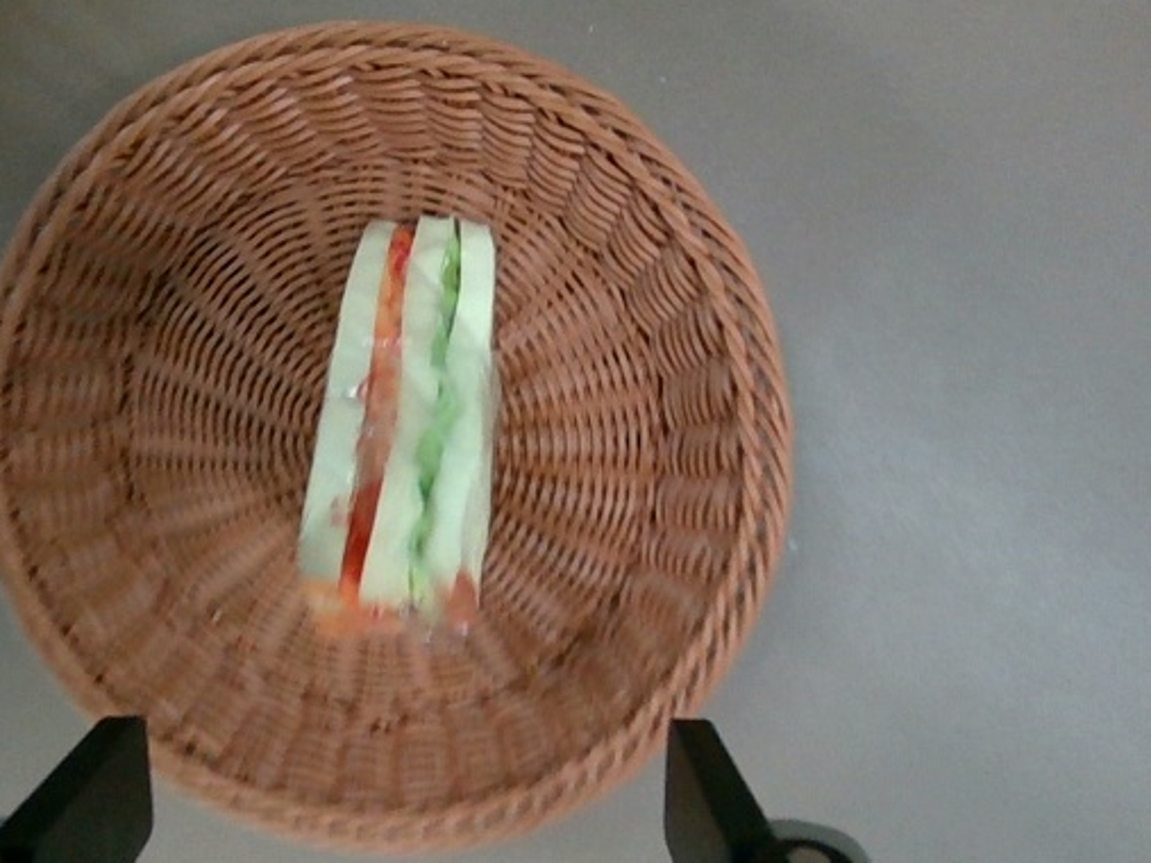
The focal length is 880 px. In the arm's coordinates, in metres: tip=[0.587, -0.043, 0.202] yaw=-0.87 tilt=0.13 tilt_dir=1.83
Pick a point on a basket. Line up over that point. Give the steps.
Basket: at (157, 348)
Going straight down, the gripper lands at: (472, 600)
Offset right in the image ≈ -0.140 m
Offset up in the image ≈ 0.073 m
Image right, in the arm's axes = (cos(yaw), sin(yaw)) = (cos(-0.87), sin(-0.87)) = (0.645, -0.764)
Image up, in the arm's axes = (-sin(yaw), cos(yaw)) = (0.764, 0.645)
Move = offset right · image right + offset up · image up = -0.140 · (0.645, -0.764) + 0.073 · (0.764, 0.645) = (-0.035, 0.154) m
New position = tip + move = (0.587, -0.043) + (-0.035, 0.154) = (0.552, 0.111) m
Distance to move = √((-0.035)² + 0.154²) = 0.158 m
Lined up before moving (within 0.02 m)? 0.158 ≥ 0.02, so no
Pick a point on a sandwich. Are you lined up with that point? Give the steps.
Sandwich: at (402, 439)
Going straight down, the gripper lands at: (472, 600)
Offset right in the image ≈ -0.021 m
Offset up in the image ≈ 0.044 m
Image right, in the arm's axes = (cos(yaw), sin(yaw)) = (cos(-0.87), sin(-0.87)) = (0.645, -0.764)
Image up, in the arm's axes = (-sin(yaw), cos(yaw)) = (0.764, 0.645)
Move = offset right · image right + offset up · image up = -0.021 · (0.645, -0.764) + 0.044 · (0.764, 0.645) = (0.020, 0.044) m
New position = tip + move = (0.587, -0.043) + (0.020, 0.044) = (0.607, 0.001) m
Distance to move = √(0.020² + 0.044²) = 0.048 m
Lined up (within 0.02 m)? 0.048 ≥ 0.02, so no
